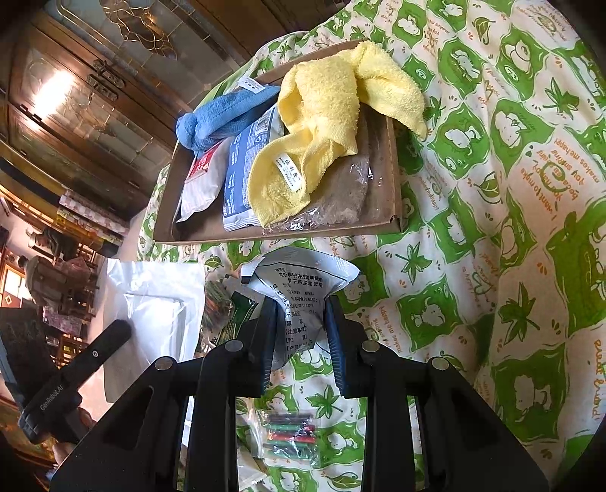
Depth of the white printed packet at (303, 287) from the viewer? Give it in inches. roughly 4.5 in
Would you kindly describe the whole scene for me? A shallow cardboard box holding cloths and packets sits on a green-and-white patterned cloth. In front of it, a black gripper is at a crinkled packet with printed text, with more packets lying nearby. Wooden cabinet doors with glass panels can be seen in the background.
Which one is closer to the lens, the green packet at (231, 322) or the tray at (394, 181), in this image? the tray
Estimate the distance from the camera to the yellow towel at (325, 125). Give it in inches. roughly 5.8 in
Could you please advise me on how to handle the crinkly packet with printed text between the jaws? Hold it gently but securely, so that it neither slips nor gets crushed or torn.
How much extra depth does the spot at pixel (496, 243) have over the spot at pixel (374, 350)? Give it in inches. roughly 1.1 in
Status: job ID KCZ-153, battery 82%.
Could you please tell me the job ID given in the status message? KCZ-153
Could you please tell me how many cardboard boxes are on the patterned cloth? There is one cardboard box.
